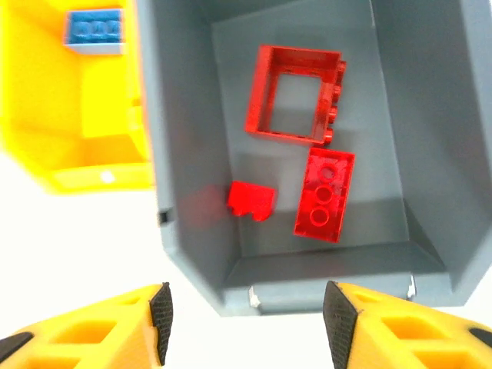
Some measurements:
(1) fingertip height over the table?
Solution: 6.1 inches
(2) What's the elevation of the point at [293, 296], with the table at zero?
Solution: 2.3 inches
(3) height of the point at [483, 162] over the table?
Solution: 4.3 inches
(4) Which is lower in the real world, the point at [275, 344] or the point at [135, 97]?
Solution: the point at [275, 344]
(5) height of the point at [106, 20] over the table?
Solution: 0.9 inches
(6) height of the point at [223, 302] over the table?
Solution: 2.5 inches
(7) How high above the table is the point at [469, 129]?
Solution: 4.1 inches
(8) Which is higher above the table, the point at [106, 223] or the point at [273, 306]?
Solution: the point at [273, 306]
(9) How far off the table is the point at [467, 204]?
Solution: 3.7 inches
